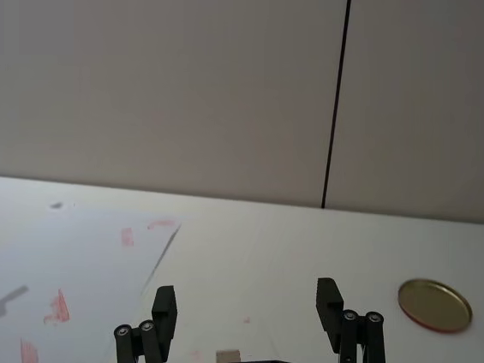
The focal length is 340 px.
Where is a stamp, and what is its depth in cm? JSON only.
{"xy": [227, 354], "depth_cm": 29.5}
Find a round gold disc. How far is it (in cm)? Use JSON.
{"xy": [433, 305], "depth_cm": 33.5}
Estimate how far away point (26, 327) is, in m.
0.32
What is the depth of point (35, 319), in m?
0.33
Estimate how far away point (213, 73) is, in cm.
42.5
